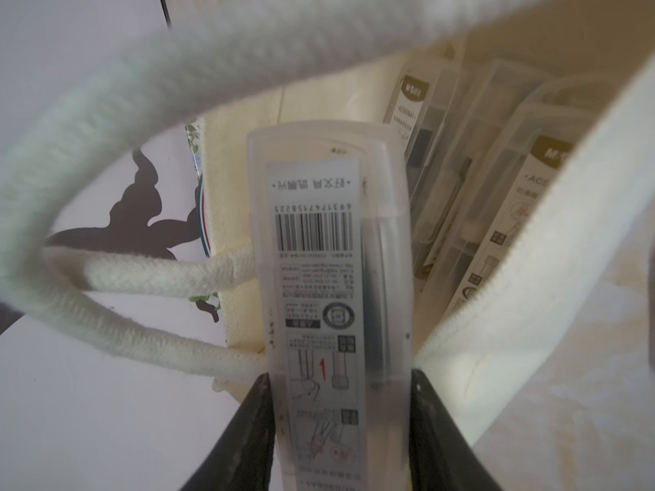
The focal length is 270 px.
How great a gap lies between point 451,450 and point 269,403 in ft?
0.165

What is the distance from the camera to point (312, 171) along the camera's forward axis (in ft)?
0.227

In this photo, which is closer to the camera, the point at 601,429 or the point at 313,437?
the point at 313,437

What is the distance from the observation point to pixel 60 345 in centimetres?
30.1

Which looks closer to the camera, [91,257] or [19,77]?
[91,257]

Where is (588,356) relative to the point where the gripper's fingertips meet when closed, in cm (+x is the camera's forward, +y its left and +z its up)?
(6.8, -15.7, -1.6)

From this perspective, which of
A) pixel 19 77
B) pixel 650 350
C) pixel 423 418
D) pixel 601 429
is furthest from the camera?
pixel 19 77

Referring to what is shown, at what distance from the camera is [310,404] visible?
0.276 ft

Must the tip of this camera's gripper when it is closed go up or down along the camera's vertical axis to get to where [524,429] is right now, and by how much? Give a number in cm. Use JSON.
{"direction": "down", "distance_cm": 8.0}

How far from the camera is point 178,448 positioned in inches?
15.16

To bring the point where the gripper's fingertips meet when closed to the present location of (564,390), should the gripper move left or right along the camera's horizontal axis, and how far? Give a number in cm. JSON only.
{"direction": "right", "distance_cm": 15.3}

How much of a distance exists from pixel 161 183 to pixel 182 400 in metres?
0.276

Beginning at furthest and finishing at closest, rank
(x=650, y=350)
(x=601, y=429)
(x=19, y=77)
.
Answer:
1. (x=19, y=77)
2. (x=601, y=429)
3. (x=650, y=350)

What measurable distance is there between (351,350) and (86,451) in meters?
0.403

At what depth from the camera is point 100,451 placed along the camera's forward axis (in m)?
0.326

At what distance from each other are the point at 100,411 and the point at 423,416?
400 millimetres

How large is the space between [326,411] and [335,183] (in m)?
0.063

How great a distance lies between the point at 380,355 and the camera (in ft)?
0.261

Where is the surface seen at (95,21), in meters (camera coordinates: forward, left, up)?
(0.319, 0.268, 0.243)

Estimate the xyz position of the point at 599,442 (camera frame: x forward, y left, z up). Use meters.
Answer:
(0.174, -0.175, -0.118)

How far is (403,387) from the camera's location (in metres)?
0.082

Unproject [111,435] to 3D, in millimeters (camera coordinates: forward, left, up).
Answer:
(333, 248, -205)

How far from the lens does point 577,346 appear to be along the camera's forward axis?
167mm

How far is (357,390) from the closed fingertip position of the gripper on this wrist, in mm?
18

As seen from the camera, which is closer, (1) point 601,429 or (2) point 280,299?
(2) point 280,299

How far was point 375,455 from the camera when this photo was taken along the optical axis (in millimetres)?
85
